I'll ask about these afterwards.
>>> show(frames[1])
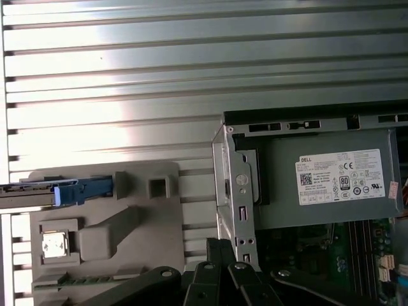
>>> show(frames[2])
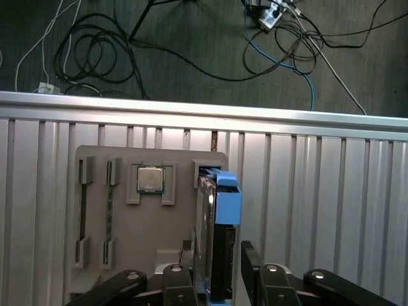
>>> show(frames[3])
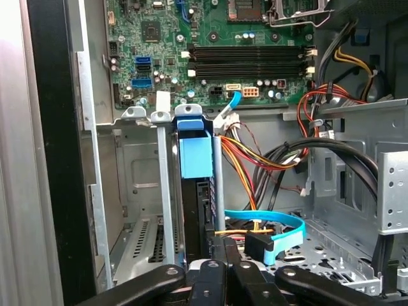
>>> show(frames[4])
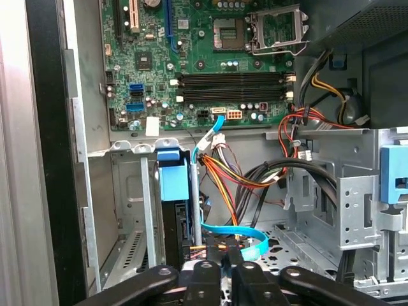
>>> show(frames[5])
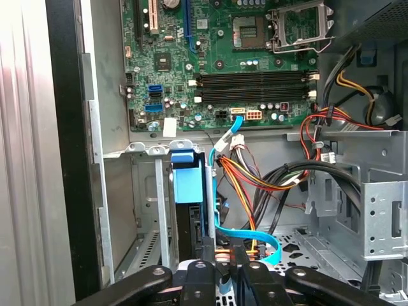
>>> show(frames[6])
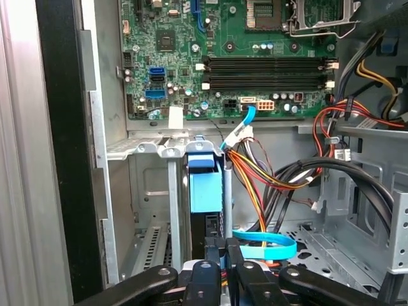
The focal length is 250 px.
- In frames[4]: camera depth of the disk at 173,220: 200 millimeters
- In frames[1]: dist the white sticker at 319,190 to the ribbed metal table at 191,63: 263 millimeters
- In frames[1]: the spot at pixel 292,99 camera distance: 382 millimeters
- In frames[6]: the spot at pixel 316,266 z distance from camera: 258 millimeters
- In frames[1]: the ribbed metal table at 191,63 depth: 380 millimeters
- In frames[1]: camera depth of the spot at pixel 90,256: 224 millimeters
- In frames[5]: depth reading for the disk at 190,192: 192 millimeters
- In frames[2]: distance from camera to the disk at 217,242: 209 millimeters
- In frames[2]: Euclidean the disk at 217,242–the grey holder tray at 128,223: 179 millimeters
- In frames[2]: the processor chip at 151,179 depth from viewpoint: 338 millimeters
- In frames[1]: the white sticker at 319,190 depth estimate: 218 millimeters
